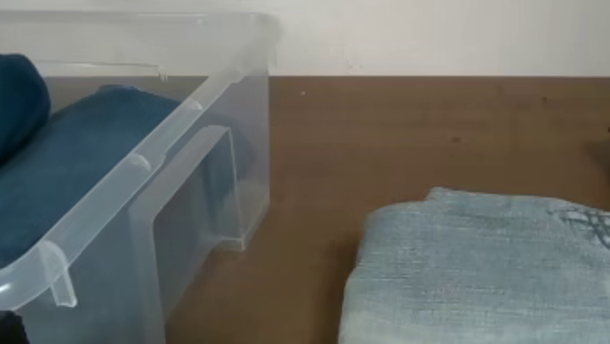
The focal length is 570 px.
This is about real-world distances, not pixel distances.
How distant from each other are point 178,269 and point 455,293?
0.156 metres

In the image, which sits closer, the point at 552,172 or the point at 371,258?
the point at 371,258

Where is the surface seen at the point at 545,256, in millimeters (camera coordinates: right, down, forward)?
(117, 41, 281)

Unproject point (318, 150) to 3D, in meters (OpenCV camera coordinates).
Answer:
(0.012, -0.019, 0.501)

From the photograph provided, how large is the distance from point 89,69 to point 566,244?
347 millimetres

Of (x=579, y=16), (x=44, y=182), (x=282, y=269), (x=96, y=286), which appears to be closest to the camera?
(x=96, y=286)

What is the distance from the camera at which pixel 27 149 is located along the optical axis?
383mm

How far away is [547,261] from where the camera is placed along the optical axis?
0.279m

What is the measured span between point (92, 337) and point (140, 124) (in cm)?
17.0

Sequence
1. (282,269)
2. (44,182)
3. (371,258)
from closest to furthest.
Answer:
(371,258) < (44,182) < (282,269)

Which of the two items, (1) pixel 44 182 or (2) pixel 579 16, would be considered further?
(2) pixel 579 16

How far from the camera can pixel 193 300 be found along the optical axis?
1.173 ft

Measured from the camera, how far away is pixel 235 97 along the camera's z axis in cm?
31.6

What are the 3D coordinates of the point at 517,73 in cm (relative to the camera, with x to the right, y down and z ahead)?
(22.4, -10.5, 59.8)

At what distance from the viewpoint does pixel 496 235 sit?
29.1 cm

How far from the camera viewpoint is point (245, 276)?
14.72 inches

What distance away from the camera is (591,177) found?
1.444 ft

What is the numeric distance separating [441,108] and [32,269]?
1.430 feet

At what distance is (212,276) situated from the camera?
0.375m

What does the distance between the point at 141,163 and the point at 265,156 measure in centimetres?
18.3

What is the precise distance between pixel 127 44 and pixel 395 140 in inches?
9.39

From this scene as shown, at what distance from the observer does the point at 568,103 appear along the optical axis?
0.545 meters

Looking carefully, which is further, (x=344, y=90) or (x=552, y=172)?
(x=344, y=90)
